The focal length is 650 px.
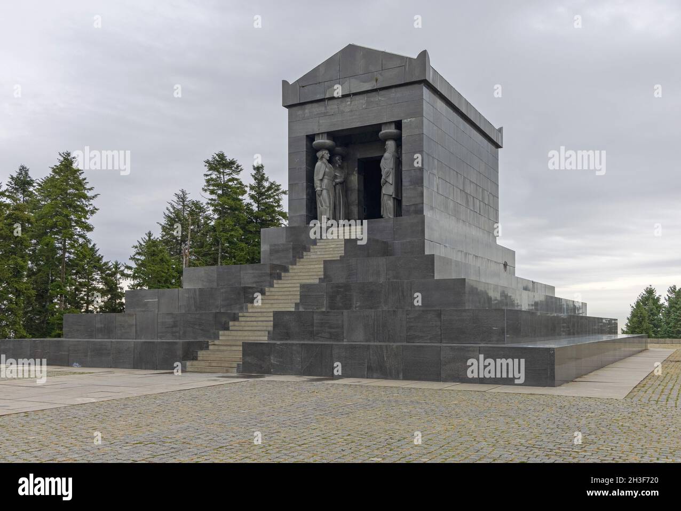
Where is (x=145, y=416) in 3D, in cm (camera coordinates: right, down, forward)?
(-290, 240, 959)

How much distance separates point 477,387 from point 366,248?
8.28 m

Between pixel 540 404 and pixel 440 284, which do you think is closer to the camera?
pixel 540 404

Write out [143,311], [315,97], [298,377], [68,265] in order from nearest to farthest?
[298,377] < [143,311] < [315,97] < [68,265]

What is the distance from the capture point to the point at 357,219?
2613 cm

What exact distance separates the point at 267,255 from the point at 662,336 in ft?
168

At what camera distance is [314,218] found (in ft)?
85.5

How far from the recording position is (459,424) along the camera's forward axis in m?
8.83

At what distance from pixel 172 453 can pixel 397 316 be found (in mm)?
9418

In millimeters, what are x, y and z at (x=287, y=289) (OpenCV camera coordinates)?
(-1683, 1065, 20448)

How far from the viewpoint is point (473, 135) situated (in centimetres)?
2891

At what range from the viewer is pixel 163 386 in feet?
44.5

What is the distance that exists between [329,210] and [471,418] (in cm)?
1649

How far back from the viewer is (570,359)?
49.2ft

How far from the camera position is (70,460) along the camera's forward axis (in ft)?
22.0

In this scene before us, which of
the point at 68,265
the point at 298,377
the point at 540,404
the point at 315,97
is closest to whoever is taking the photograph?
the point at 540,404

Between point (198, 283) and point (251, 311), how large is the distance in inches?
123

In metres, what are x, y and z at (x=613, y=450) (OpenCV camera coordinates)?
(3.00, 2.14, 7.09)

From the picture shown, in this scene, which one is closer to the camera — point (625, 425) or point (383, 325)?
point (625, 425)

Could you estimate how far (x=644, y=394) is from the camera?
1246 cm

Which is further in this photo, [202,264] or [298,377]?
[202,264]

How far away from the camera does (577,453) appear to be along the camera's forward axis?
696 centimetres
